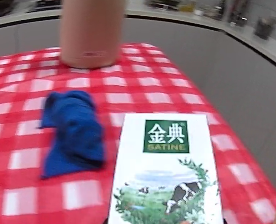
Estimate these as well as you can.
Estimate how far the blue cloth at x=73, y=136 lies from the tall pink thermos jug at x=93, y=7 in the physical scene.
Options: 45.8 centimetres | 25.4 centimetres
25.4 centimetres
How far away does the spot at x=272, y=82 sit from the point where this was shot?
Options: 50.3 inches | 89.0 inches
50.3 inches
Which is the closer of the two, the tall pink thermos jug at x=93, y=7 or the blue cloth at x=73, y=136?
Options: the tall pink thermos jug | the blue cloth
the blue cloth
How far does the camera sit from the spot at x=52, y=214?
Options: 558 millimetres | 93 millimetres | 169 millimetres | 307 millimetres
169 millimetres
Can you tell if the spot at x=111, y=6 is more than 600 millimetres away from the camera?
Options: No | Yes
No
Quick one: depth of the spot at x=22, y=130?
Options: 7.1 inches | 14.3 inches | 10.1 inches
10.1 inches
